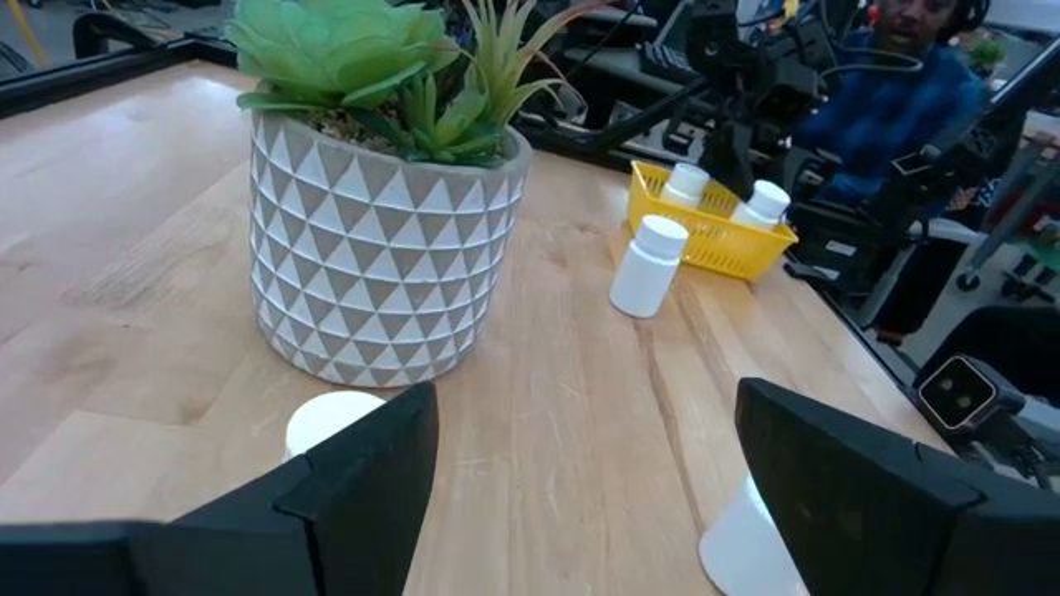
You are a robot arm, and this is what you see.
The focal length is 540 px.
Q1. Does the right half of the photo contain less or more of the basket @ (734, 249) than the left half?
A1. More.

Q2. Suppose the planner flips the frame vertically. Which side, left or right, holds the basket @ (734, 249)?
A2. Right.

